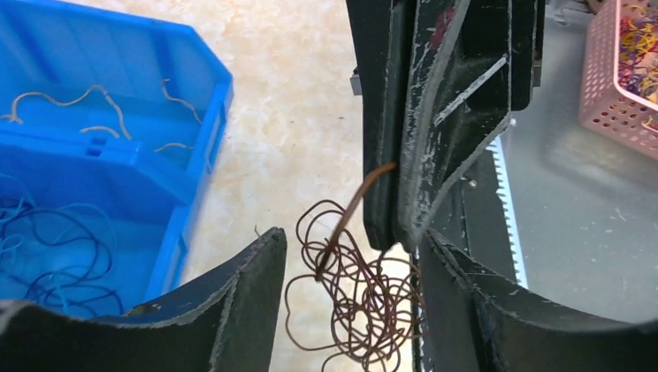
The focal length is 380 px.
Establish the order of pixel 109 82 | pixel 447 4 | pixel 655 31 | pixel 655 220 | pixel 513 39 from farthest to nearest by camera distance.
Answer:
pixel 655 31, pixel 655 220, pixel 109 82, pixel 513 39, pixel 447 4

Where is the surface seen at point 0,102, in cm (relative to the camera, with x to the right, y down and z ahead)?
(-33.8, -8.6, 41.1)

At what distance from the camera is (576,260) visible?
432mm

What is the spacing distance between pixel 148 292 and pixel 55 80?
0.983 feet

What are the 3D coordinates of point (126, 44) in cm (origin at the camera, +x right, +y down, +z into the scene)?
(-20.3, -14.2, 39.4)

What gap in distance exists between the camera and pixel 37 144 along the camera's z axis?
0.296 metres

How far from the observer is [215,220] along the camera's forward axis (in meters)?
0.404

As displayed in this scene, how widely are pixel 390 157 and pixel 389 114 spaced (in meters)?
0.012

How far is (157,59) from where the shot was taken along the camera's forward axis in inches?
15.97

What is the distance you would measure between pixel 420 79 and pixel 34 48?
46.8 cm

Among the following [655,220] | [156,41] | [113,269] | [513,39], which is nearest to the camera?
[513,39]

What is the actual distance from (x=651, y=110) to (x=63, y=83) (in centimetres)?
71.4

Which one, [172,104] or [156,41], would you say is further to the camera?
[172,104]

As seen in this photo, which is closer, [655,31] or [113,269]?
[113,269]

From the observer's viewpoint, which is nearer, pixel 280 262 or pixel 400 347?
pixel 280 262

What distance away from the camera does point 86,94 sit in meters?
0.451

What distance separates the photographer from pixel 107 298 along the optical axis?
13.71 inches

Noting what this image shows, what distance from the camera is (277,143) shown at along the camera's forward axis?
0.462 meters

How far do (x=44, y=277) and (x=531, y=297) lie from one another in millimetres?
403

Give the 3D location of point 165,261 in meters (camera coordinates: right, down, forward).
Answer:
(-0.134, 0.062, 0.321)

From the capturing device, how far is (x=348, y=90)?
1.709 feet

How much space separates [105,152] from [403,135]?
10.86 inches

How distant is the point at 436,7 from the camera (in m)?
0.099
